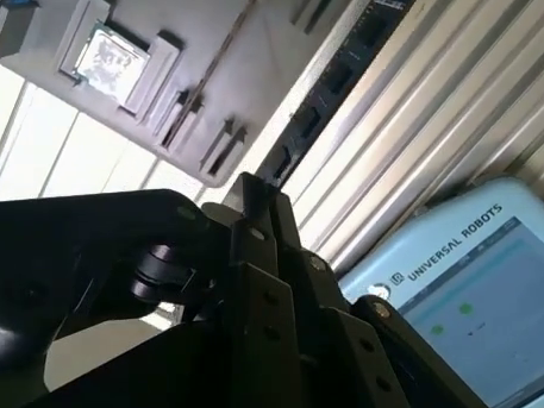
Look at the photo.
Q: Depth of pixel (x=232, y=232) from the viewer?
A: 112 millimeters.
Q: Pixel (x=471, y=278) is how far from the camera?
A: 357 millimeters.
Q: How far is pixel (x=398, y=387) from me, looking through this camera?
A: 82 millimeters.
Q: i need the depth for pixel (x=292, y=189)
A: 352 millimeters.
